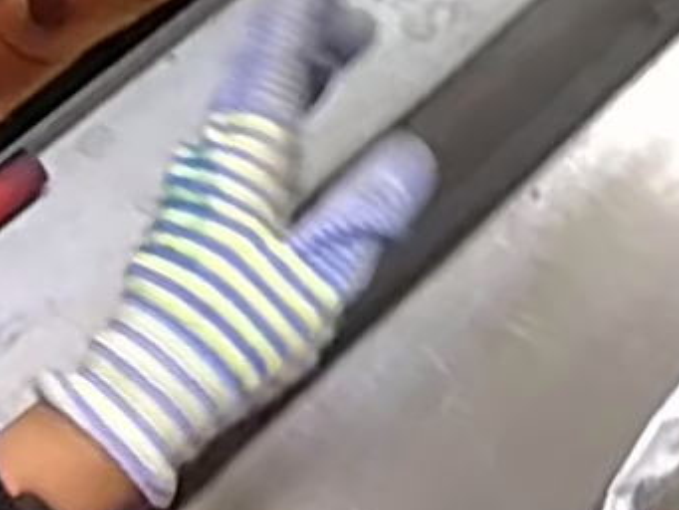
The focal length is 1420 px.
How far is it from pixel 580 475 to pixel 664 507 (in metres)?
0.04

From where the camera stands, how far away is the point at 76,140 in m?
0.58

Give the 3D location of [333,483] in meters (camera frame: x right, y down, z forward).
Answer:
(-0.004, 0.114, 0.724)

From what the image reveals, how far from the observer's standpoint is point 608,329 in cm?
77.9

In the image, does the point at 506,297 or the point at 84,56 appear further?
the point at 506,297

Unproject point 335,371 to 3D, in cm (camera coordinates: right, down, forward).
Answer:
(-0.3, 6.1, 75.2)

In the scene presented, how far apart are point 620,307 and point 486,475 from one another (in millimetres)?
123

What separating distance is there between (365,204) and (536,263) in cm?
38.8

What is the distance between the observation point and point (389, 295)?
2.546 feet

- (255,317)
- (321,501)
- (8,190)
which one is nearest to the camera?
(255,317)

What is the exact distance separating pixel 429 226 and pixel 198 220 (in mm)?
374

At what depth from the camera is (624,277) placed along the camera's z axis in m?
0.80

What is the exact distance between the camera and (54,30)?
22.58 inches

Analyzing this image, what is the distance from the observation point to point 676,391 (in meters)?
0.75

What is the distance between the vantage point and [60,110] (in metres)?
0.58

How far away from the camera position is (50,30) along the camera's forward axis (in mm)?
573

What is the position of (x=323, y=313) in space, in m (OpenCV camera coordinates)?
(-0.005, 0.017, 0.417)

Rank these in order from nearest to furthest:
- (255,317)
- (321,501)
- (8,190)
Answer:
(255,317) < (8,190) < (321,501)

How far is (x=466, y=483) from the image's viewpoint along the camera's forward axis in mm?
731

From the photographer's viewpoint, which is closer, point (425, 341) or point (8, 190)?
point (8, 190)

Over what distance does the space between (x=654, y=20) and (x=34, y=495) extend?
1.893ft

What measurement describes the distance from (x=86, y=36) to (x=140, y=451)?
223 millimetres

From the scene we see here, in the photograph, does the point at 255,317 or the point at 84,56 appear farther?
the point at 84,56
